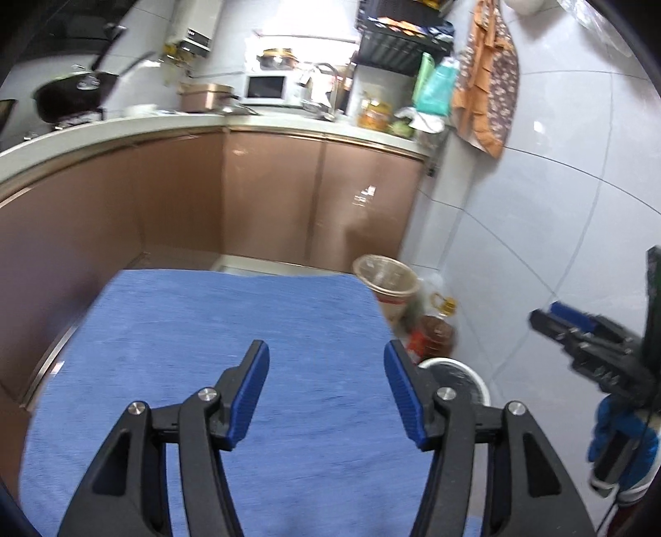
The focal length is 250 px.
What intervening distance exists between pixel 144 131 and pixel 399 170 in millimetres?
985

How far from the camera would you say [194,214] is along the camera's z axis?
0.877 metres

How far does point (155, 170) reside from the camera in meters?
0.559

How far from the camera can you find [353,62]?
3.661 feet

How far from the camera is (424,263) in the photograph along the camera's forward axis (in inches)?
42.17

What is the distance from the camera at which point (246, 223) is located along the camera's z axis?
1.193 meters

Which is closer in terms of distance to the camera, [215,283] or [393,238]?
[215,283]

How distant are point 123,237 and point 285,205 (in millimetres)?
766

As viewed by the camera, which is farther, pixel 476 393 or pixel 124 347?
pixel 476 393

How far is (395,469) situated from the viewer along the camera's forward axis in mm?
240

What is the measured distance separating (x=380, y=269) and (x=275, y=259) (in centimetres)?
54.3

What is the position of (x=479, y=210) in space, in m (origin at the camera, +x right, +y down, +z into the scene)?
(0.558, -0.254, 0.793)

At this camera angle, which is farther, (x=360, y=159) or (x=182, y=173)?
(x=360, y=159)

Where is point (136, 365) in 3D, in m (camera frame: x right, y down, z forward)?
(-0.289, 0.131, 0.288)

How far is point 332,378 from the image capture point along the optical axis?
0.353 m

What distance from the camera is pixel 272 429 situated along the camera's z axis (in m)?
0.269

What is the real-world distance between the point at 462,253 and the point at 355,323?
0.673 metres

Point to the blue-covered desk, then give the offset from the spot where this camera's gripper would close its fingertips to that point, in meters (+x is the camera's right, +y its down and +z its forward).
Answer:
[231, 331], offset (-0.158, 0.051, 0.261)
